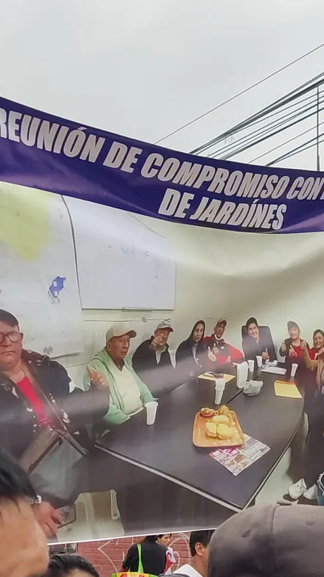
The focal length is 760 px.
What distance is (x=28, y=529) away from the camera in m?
0.87

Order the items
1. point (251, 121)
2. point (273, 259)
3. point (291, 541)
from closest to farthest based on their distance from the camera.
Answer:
point (291, 541) < point (273, 259) < point (251, 121)

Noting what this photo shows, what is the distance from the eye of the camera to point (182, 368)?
99.7 inches

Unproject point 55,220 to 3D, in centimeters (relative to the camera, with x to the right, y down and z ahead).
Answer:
(-33, -21, 238)

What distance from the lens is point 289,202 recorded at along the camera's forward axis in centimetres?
280

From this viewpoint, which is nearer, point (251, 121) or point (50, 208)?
point (50, 208)

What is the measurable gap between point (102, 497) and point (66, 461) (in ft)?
0.53

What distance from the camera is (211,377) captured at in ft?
8.45

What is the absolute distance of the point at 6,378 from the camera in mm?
2203

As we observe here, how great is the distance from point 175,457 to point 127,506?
0.72 ft

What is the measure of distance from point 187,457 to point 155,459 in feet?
0.37

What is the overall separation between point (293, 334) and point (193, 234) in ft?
1.72

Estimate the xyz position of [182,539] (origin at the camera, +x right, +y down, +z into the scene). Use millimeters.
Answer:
(238, 2873, 8735)

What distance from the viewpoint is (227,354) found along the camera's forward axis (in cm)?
264

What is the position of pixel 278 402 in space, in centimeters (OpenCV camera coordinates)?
(41, 40, 264)

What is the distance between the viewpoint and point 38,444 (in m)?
2.24

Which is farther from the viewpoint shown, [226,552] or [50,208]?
[50,208]

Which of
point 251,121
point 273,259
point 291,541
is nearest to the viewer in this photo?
point 291,541

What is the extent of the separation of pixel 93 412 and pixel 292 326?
0.84 m

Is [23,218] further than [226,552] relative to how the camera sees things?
Yes

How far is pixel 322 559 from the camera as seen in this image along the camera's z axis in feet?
3.75

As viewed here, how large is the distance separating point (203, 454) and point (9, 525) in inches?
66.0

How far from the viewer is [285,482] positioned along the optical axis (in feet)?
8.44
